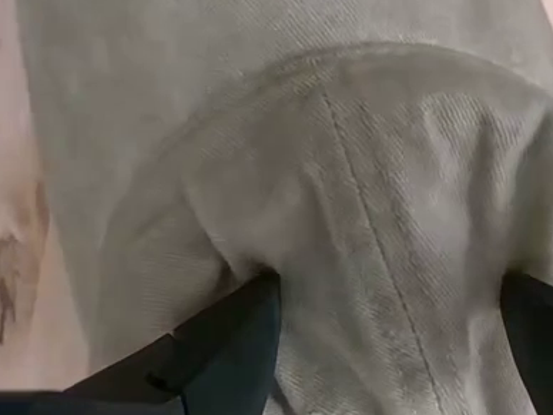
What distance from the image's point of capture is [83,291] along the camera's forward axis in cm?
13.9

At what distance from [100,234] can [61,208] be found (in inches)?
0.65

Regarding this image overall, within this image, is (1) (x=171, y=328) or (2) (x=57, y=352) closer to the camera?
(1) (x=171, y=328)

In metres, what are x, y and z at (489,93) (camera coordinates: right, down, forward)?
(0.044, -0.024, 0.091)

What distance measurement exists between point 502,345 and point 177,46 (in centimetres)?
10.3

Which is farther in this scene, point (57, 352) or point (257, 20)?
point (57, 352)

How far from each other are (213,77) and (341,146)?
0.037m

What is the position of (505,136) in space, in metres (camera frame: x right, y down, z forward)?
(0.047, -0.015, 0.090)

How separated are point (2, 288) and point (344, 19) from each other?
0.119 m

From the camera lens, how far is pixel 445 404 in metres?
0.099

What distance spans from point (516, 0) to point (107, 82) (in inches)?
4.47

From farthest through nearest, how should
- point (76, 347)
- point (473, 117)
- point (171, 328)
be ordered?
point (76, 347) > point (171, 328) > point (473, 117)

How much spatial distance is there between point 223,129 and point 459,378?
3.03 inches

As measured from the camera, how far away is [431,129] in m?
0.091

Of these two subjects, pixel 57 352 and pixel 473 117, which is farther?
pixel 57 352

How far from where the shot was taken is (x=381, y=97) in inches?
3.66

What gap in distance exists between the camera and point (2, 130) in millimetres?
143

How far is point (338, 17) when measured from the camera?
4.18 inches

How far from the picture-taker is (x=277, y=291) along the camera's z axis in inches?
4.06

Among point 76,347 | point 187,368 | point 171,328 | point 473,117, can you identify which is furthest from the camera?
point 76,347

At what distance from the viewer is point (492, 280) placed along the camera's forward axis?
9.8cm

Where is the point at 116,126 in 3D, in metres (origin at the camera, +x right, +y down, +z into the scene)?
(-0.039, -0.020, 0.124)

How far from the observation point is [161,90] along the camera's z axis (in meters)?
0.116
